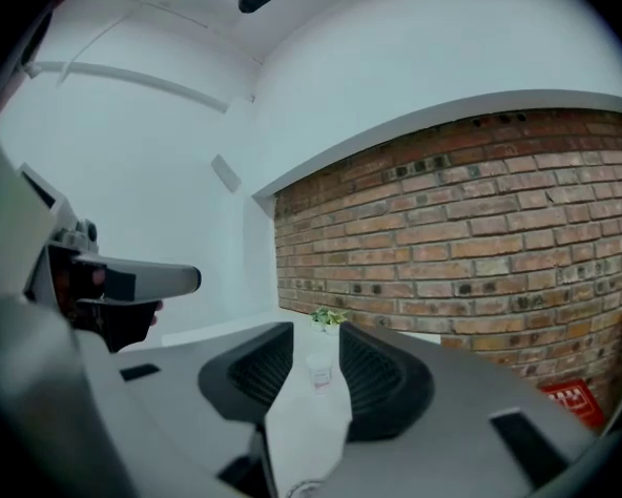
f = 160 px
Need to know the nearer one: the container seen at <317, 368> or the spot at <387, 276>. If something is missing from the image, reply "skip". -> The container seen at <317, 368>.
